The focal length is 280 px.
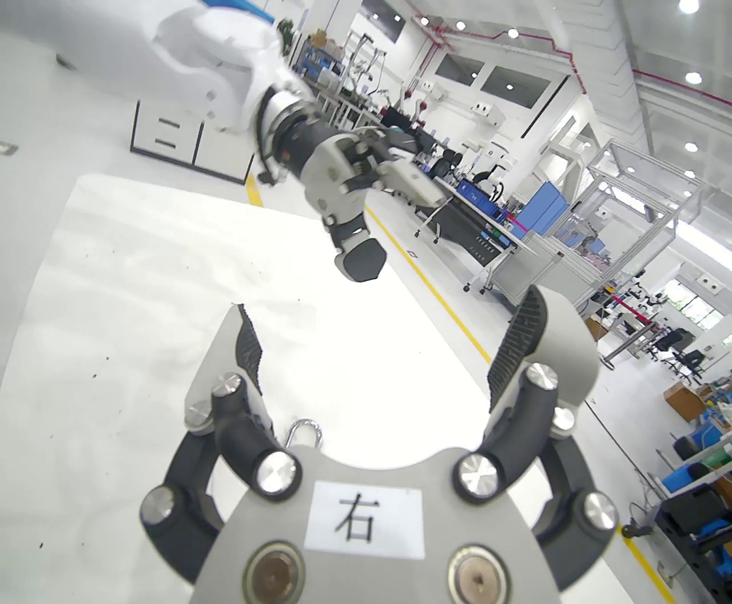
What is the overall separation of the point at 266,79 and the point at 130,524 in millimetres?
382

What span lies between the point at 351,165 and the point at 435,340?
40.2 cm

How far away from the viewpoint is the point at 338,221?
0.870 ft

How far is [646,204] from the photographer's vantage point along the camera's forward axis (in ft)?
7.393

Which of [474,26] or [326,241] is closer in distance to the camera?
[326,241]

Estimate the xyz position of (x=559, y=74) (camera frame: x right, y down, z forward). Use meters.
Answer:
(3.576, -4.136, 4.853)

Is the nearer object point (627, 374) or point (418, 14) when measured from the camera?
point (627, 374)

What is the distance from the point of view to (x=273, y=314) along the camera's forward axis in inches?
15.39

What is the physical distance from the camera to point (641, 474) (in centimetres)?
194.8

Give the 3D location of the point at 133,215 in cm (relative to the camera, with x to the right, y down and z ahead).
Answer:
(-37.3, -11.9, 40.2)

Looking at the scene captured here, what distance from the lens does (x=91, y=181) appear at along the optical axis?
409mm

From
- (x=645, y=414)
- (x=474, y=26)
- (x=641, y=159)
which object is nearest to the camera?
(x=641, y=159)

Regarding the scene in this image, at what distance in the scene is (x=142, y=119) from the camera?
6.049 feet

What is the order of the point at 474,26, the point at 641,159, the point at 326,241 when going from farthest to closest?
the point at 474,26 → the point at 641,159 → the point at 326,241

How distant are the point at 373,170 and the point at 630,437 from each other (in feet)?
11.428

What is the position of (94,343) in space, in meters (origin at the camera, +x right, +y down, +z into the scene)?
(-0.276, 0.052, 0.250)

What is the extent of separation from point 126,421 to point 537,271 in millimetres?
3488

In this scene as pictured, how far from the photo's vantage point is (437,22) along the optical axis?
5658 millimetres

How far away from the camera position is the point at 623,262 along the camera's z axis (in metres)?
2.392

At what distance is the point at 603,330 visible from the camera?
3.101 meters

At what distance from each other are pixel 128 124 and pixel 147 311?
10.453ft

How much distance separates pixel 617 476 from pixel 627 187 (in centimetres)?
246.4
